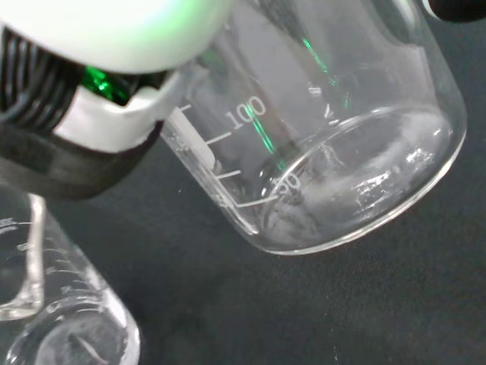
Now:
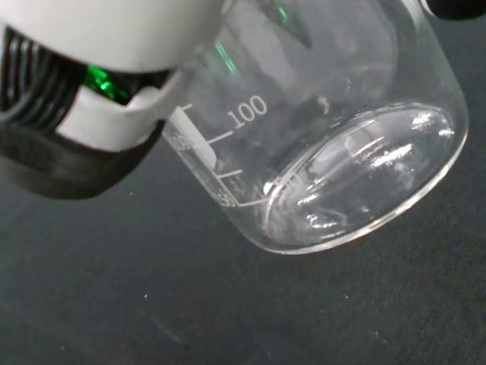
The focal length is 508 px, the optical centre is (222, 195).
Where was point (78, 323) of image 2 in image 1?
[127, 204]
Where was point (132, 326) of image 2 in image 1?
[173, 210]
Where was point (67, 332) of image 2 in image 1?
[118, 209]
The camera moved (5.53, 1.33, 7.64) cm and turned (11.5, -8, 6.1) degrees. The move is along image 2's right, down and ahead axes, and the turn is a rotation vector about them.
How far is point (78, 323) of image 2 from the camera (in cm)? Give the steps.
In image 1: (127, 204)
Lens distortion: small
Without the rotation = (127, 204) rotated by (-11.5, 8, -6.1) degrees = (205, 313)
Disparity in x = 205 - 78 = 127 px
Pixels from centre = 205 - 222 = -17 px
Depth = (focal length × move right - pixels from centre × move ahead) / disparity = (508 × 5.53 - (-17) × 7.64) / 127 = (2809.24 - (-129.88)) / 127 = 2939.12 / 127 = 23.1 cm
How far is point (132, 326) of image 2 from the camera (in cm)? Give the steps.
In image 1: (173, 210)
Lens distortion: small
Without the rotation = (173, 210) rotated by (-11.5, 8, -6.1) degrees = (251, 315)
Disparity in x = 251 - 132 = 119 px
Pixels from centre = 251 - 222 = 29 px
Depth = (focal length × move right - pixels from centre × move ahead) / disparity = (508 × 5.53 - 29 × 7.64) / 119 = (2809.24 - 221.56) / 119 = 2587.68 / 119 = 21.7 cm
